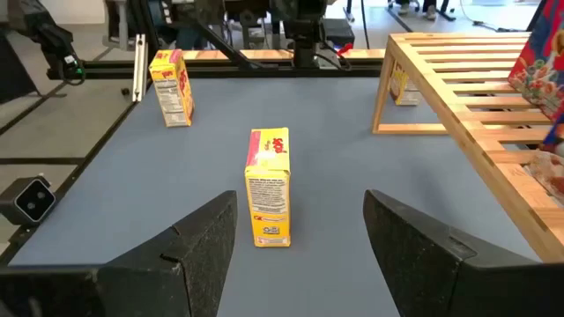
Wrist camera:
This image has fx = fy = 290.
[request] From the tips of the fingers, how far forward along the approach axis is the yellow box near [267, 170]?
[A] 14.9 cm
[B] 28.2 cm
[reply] [A] 14.9 cm
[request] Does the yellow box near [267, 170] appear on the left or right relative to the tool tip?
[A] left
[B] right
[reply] [A] left
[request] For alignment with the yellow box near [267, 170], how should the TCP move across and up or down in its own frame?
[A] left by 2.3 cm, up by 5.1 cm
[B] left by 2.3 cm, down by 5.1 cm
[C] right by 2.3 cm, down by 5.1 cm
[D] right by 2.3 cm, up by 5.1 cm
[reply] [B] left by 2.3 cm, down by 5.1 cm
